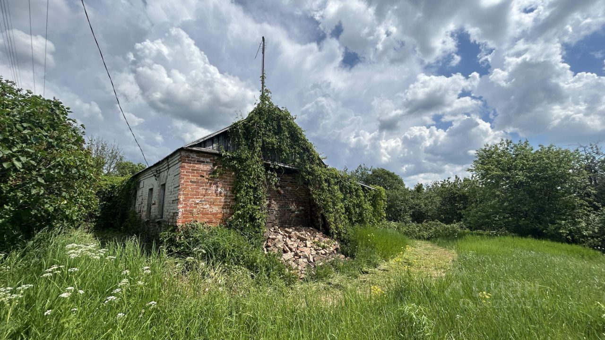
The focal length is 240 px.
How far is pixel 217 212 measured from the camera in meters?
7.40

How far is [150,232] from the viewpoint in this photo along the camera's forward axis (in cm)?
927

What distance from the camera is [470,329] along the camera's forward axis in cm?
259

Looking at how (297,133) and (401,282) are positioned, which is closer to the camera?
(401,282)

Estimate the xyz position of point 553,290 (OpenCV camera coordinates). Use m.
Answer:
(3.68, 1.77, 3.52)

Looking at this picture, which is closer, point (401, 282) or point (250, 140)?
point (401, 282)

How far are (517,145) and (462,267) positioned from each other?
39.9 ft

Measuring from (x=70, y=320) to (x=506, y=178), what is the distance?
1737cm

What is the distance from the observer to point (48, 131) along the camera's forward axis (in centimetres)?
416

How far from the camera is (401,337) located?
2598mm

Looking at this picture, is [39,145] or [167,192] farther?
[167,192]

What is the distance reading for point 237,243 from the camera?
6094mm

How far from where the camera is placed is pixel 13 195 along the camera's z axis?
4.01m

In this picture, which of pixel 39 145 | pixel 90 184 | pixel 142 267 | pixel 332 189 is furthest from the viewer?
pixel 332 189

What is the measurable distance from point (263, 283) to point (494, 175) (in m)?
14.6

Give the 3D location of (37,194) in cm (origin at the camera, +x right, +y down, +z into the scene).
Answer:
(-492, 45, 446)

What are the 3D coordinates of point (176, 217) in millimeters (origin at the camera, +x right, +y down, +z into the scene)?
(-3627, 1376, 6906)

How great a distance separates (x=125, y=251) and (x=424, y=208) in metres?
21.5

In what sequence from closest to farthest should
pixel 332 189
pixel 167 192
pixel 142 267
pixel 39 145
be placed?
pixel 142 267, pixel 39 145, pixel 167 192, pixel 332 189

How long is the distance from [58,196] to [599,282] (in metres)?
10.2

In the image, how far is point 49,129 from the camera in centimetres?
400

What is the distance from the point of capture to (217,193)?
751 centimetres

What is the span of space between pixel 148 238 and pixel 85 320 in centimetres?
790
